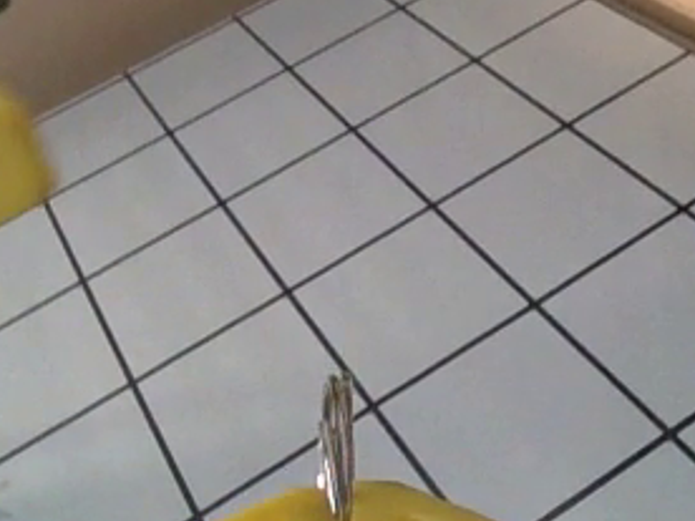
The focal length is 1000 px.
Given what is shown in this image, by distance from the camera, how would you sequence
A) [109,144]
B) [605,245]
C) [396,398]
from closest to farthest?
1. [396,398]
2. [605,245]
3. [109,144]

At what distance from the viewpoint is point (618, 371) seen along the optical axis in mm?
485

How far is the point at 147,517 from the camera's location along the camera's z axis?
1.627 ft

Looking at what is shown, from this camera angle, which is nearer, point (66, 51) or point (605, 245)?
point (605, 245)

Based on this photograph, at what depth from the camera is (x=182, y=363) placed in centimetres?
55.9

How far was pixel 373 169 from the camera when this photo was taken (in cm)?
63.0

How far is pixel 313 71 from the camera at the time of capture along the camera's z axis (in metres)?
0.720

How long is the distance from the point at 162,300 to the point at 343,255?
113 mm

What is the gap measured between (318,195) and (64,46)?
303mm

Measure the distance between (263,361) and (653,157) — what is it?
0.826 feet

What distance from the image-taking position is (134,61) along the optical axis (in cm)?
81.3

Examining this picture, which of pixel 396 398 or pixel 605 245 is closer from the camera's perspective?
pixel 396 398

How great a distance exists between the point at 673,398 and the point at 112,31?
54.8 centimetres

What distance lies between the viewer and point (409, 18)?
0.738 metres

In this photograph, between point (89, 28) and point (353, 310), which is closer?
point (353, 310)

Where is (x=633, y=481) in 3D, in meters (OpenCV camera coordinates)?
(0.125, 0.096, 0.446)

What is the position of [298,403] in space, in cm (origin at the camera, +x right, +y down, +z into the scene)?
(-2.6, 7.3, 51.9)

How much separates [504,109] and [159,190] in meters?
0.236

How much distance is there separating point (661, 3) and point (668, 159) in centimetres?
15.7

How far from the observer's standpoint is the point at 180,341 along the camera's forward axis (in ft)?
1.874

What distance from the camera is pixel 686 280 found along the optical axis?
0.512m

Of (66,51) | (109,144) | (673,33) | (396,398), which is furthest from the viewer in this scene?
(66,51)

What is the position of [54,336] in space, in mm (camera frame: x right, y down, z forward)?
(-177, 45, 600)
